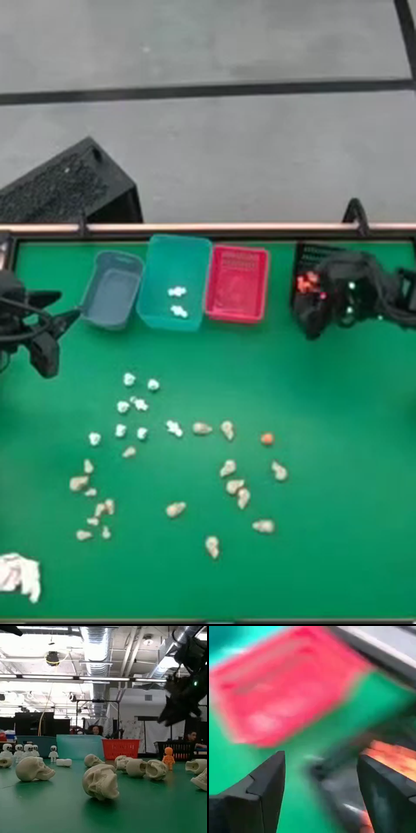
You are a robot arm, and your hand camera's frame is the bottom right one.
Could you tell me how far to the left or right the red bin at column 286, row 689 is from the fingers? 36 mm to the left
What's the remaining forward stroke to the red bin at column 286, row 689? 167 mm
